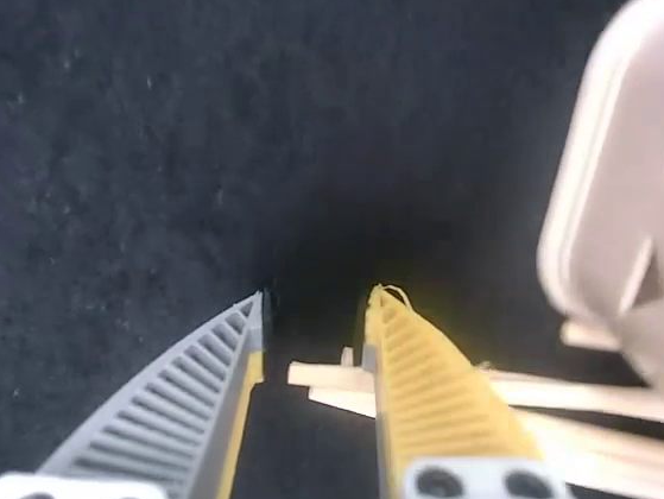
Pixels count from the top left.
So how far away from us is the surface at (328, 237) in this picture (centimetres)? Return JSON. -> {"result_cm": 10.6}
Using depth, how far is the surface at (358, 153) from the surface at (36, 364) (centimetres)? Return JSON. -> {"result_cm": 8.2}
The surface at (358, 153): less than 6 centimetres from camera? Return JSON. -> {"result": false}
